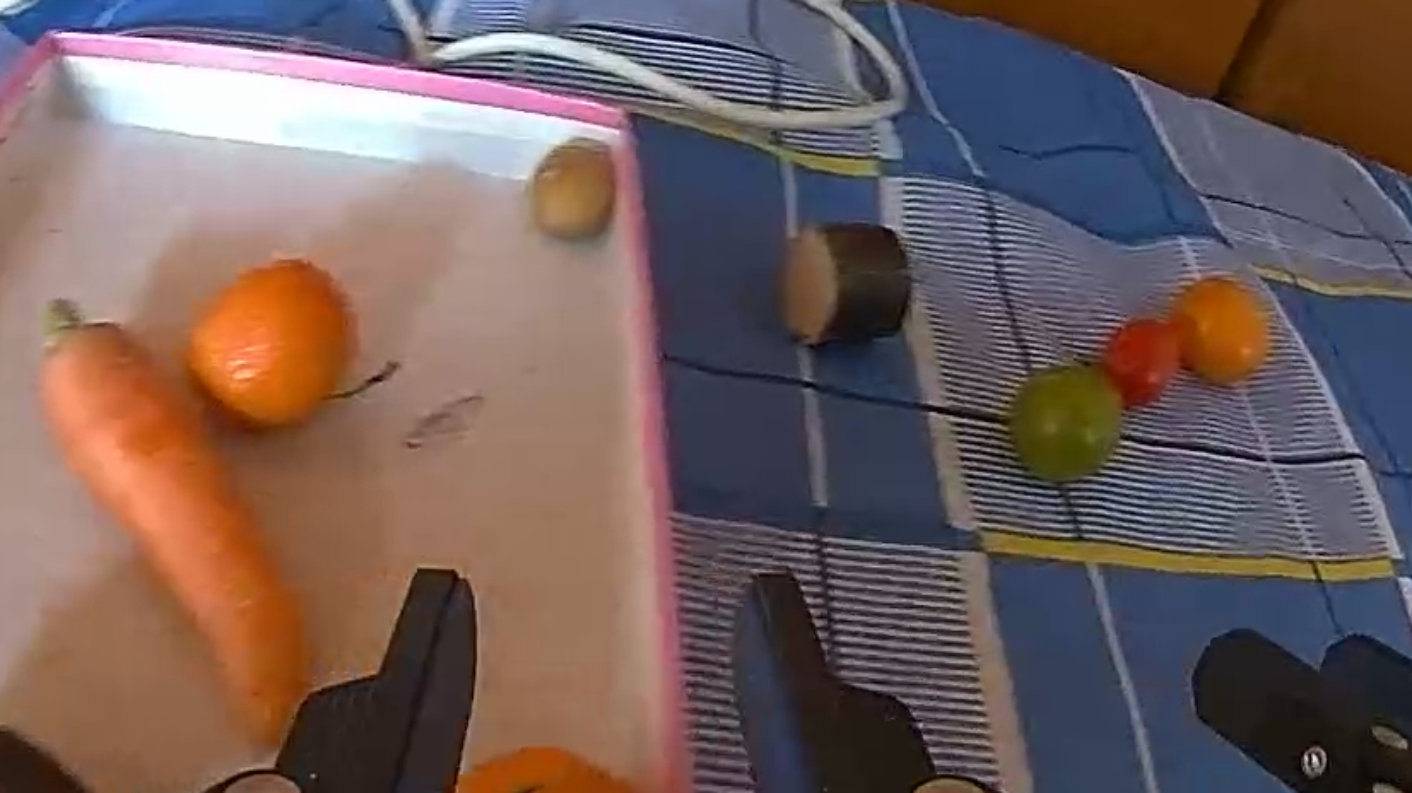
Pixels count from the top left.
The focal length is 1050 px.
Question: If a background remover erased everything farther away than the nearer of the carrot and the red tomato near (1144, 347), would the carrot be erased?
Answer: No.

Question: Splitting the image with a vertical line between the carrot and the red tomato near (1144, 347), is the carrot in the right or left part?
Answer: Left.

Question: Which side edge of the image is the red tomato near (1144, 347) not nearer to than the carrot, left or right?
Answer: Left.

